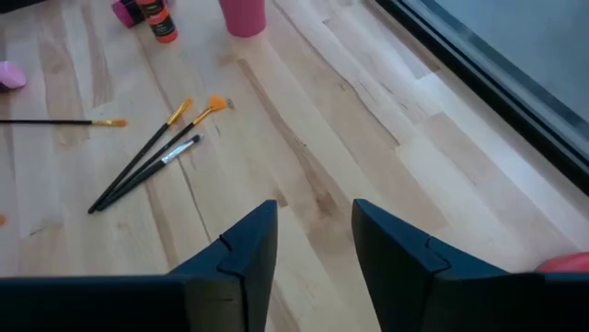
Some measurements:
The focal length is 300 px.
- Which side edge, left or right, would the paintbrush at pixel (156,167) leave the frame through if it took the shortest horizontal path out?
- Left.
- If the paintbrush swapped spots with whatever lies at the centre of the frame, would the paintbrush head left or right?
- Right.
